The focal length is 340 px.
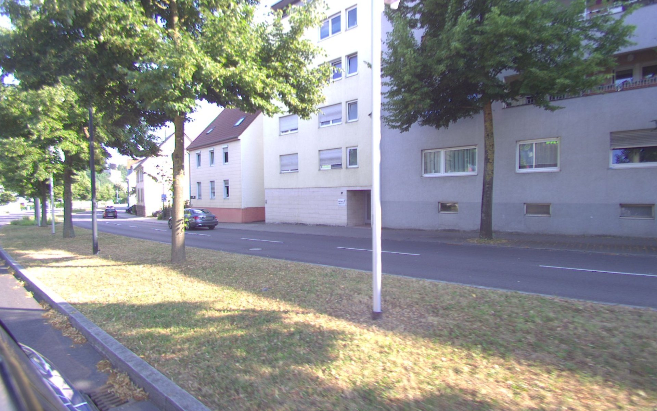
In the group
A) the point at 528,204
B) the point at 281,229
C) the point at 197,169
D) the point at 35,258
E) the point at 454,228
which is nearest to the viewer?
the point at 35,258

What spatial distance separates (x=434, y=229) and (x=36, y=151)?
54.4 feet

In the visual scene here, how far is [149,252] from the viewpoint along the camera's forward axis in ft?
34.2

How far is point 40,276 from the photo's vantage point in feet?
23.2

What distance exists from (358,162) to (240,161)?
1188 centimetres

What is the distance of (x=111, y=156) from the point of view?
15392 millimetres

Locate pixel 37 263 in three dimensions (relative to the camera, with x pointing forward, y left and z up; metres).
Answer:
(8.80, 7.36, -1.49)

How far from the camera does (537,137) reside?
14.0 metres

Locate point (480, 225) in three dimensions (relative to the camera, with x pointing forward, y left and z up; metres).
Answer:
(15.45, -7.13, -0.94)

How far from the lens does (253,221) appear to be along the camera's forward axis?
28.4 metres

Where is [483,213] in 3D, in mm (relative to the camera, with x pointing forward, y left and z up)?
(13170, -6164, -358)

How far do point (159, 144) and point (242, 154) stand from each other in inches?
421

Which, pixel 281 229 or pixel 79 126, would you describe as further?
pixel 281 229

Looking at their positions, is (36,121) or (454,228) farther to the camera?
(454,228)

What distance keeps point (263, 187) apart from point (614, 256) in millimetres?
23834

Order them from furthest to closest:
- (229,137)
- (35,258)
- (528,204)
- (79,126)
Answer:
(229,137), (528,204), (79,126), (35,258)

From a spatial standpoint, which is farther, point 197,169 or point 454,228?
point 197,169

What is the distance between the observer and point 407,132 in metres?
17.7

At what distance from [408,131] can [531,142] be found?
5.08 metres

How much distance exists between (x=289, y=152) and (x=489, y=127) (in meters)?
13.8

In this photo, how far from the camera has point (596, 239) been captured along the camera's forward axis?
39.8 ft

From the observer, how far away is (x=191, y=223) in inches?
870

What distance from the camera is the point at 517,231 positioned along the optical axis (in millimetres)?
14511
